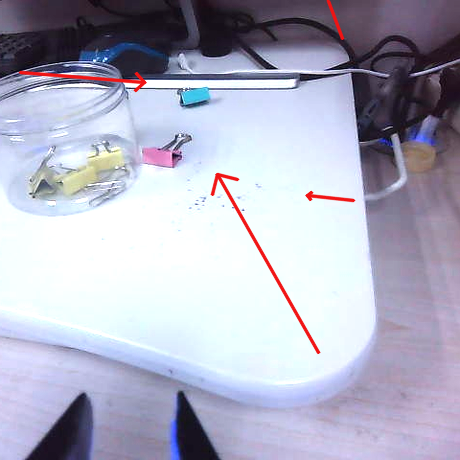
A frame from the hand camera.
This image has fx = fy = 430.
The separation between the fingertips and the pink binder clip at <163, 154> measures 0.242 metres.
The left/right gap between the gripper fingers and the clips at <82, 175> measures 0.054 metres left.
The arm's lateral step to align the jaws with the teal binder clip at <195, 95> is 0.019 metres right.
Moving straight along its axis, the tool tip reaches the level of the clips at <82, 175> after 0.191 metres.
